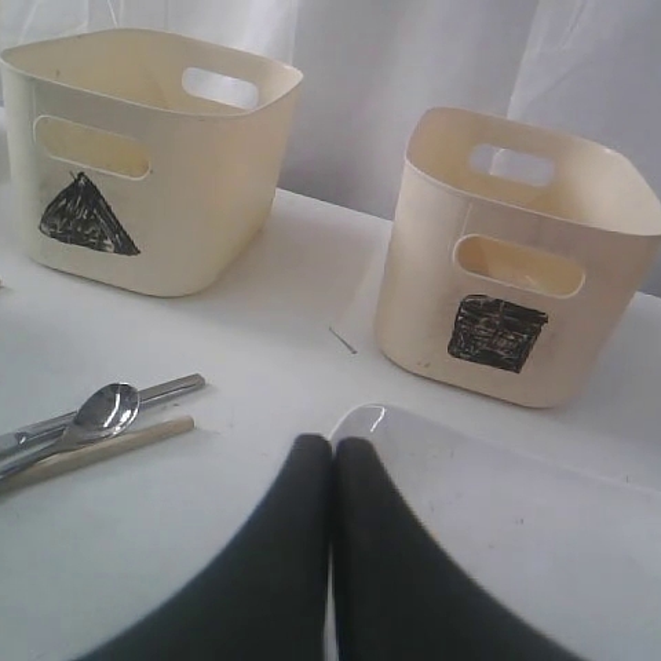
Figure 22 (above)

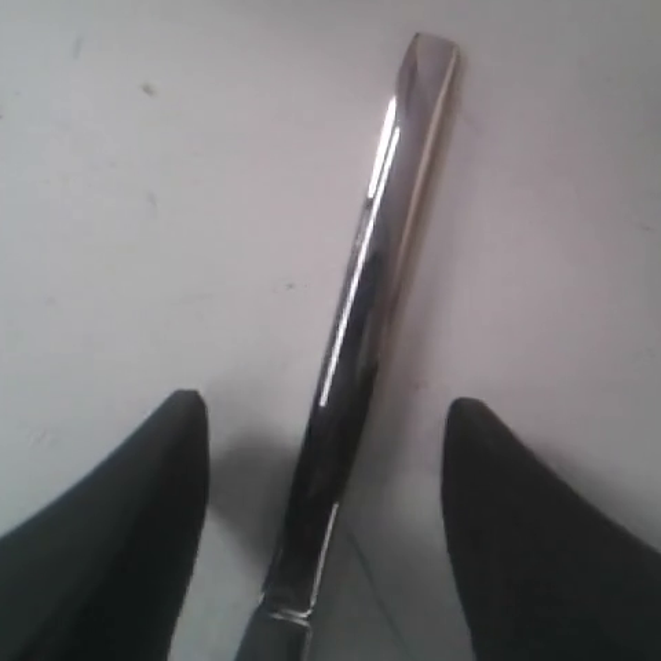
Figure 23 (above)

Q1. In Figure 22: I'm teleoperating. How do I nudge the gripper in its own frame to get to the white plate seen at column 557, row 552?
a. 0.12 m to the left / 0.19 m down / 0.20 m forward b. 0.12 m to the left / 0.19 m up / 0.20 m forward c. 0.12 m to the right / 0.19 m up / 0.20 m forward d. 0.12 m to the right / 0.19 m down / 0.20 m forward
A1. d

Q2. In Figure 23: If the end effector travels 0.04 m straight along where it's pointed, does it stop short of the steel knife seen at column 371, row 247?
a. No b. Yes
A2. a

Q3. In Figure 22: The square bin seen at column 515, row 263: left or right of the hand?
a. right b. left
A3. a

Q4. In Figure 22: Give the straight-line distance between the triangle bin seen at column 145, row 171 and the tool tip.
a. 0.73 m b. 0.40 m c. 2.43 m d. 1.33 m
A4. b

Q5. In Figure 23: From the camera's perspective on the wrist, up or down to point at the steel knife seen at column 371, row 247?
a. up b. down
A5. a

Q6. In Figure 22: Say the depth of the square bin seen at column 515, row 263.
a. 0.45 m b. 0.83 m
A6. a

